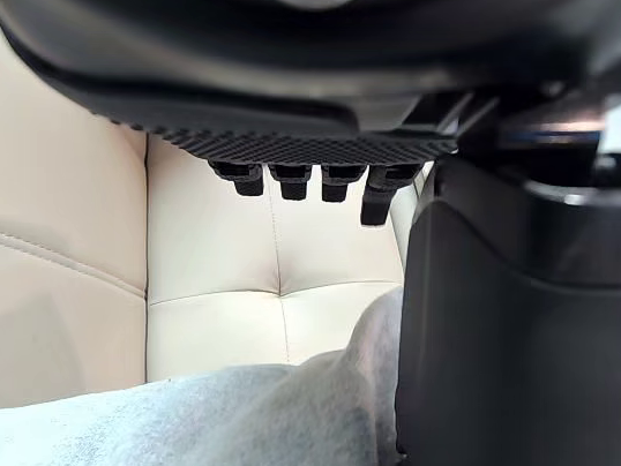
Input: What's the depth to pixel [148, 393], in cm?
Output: 11.7
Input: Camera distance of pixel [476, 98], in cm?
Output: 5.0
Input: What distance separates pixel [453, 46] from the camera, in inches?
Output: 1.7
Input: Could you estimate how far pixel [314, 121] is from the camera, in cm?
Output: 5.8
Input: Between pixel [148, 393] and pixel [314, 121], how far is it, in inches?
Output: 4.3
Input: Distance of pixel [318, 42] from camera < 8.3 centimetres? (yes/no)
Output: Yes
